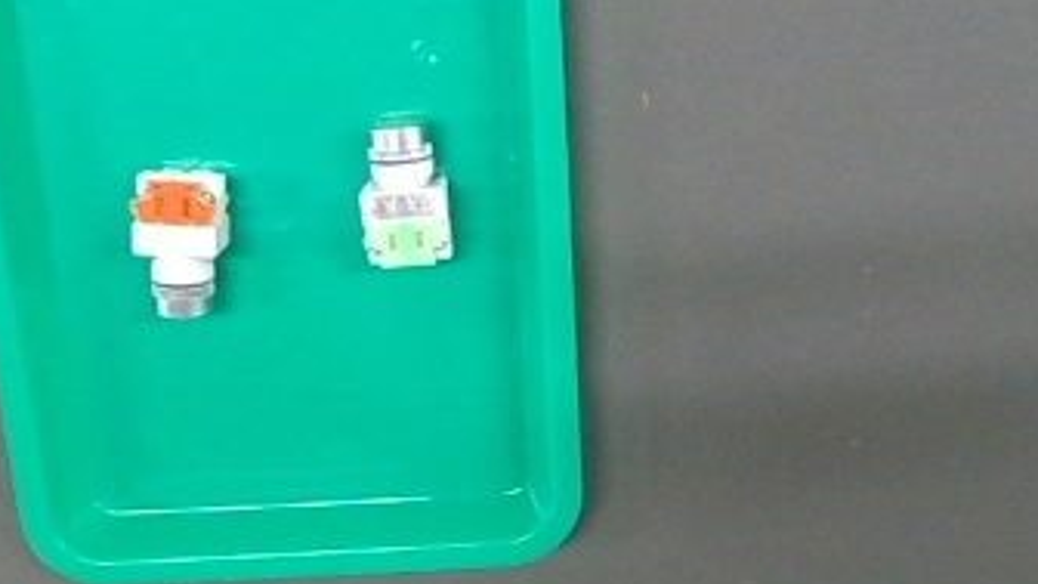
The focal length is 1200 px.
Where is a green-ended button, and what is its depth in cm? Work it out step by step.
Location: (409, 205)
Endpoints: (395, 124), (412, 266)
Apparent size = √((412 - 395)² + (266 - 124)²) = 143 px
Real size ≈ 6.2 cm
Distance = focal length · real size / apparent size = 1200 · 6.2 / 143 = 52.0 cm
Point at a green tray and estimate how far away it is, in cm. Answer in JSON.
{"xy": [298, 415], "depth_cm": 57.5}
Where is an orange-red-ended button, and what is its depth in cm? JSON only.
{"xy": [177, 230], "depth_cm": 52.3}
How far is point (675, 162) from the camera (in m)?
0.548
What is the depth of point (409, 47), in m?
0.533
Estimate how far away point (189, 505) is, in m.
0.586
